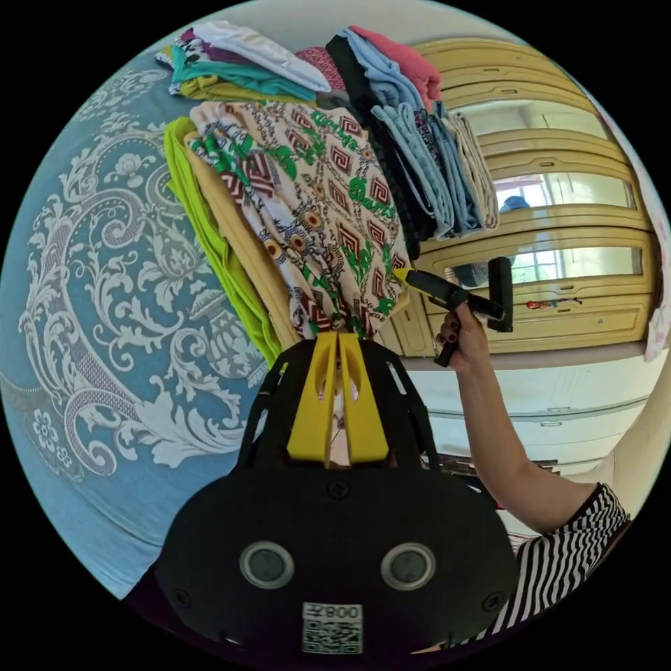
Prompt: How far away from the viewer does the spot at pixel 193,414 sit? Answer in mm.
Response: 201

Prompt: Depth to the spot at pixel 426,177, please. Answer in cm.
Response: 28.2

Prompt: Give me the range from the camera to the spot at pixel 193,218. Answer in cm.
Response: 16.8

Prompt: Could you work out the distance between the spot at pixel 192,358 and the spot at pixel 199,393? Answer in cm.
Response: 4.7

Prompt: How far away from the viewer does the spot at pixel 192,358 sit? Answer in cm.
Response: 19.9

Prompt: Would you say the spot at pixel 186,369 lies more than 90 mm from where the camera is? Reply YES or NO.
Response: YES

